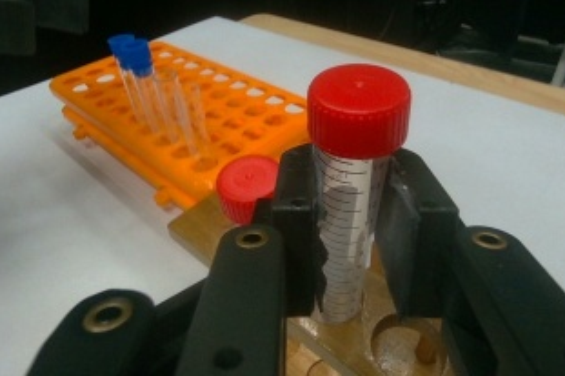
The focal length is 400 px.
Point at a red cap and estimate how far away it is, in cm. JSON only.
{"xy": [358, 113], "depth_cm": 6.4}
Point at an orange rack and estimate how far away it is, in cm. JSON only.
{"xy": [253, 111], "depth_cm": 31.7}
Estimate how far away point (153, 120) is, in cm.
26.8
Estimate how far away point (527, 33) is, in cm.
199.0
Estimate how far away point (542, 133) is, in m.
0.35
